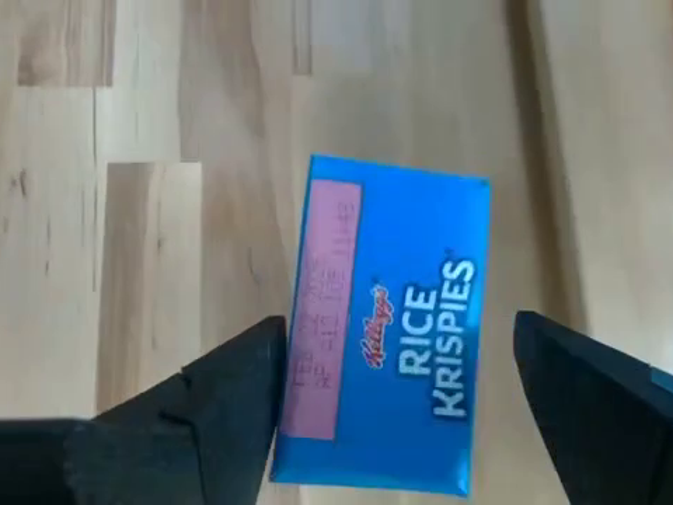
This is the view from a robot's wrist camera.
### Is the separation between pixel <344, 28> and the camera under 12 centimetres? Reply YES or NO.
NO

### Between pixel <508, 337> and pixel <345, 465>, which is further from where the shot was taken?
pixel <508, 337>

### Do you think pixel <576, 213> or pixel <304, 129> is closer to the camera?
pixel <576, 213>

### Which has the lower depth value, pixel <454, 51> or pixel <164, 286>?
pixel <164, 286>

### Not the pixel distance, the real one: how far is pixel <508, 337> from pixel <164, 286> in centimeters? Leave out the unit.
16.7

### how far away is pixel <344, 28> from pixel <576, 213>
[centimeters] Leave out the unit.
15.7

